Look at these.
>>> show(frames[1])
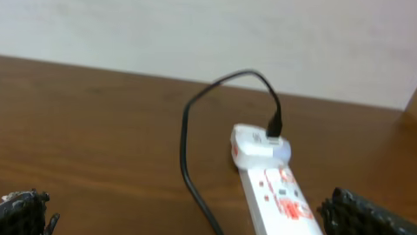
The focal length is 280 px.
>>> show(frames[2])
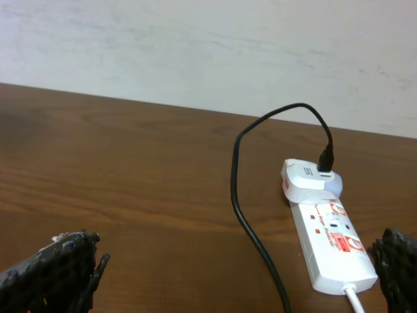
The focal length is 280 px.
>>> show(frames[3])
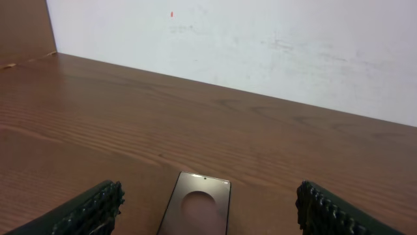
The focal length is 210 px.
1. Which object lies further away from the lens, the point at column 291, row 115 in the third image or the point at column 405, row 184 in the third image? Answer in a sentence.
Comparing the point at column 405, row 184 in the third image and the point at column 291, row 115 in the third image, the more distant object is the point at column 291, row 115 in the third image.
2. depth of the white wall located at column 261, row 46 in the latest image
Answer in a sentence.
The camera's distance to the white wall located at column 261, row 46 in the latest image comes out to 54.9 cm.
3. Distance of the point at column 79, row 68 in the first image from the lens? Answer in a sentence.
The camera's distance to the point at column 79, row 68 in the first image comes out to 57.4 cm.
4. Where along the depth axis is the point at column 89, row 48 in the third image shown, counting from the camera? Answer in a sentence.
The distance from the camera to the point at column 89, row 48 in the third image shown is 61.8 cm.
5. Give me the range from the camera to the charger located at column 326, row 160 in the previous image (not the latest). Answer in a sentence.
Measured from the camera, the charger located at column 326, row 160 in the previous image (not the latest) is 33.4 cm away.
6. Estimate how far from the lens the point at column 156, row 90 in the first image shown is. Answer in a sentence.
The range from the camera to the point at column 156, row 90 in the first image shown is 54.8 cm.
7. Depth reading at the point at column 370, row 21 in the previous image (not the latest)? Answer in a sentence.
The point at column 370, row 21 in the previous image (not the latest) lies at roughly 50.3 cm from the camera.
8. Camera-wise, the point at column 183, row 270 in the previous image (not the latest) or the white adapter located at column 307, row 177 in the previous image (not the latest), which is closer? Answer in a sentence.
Between the point at column 183, row 270 in the previous image (not the latest) and the white adapter located at column 307, row 177 in the previous image (not the latest), the lens is nearest to the point at column 183, row 270 in the previous image (not the latest).
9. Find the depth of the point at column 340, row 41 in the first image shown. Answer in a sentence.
The z-distance from the camera to the point at column 340, row 41 in the first image shown is 61.4 cm.
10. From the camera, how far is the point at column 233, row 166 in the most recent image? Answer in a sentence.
The depth of the point at column 233, row 166 in the most recent image is 34.8 cm.
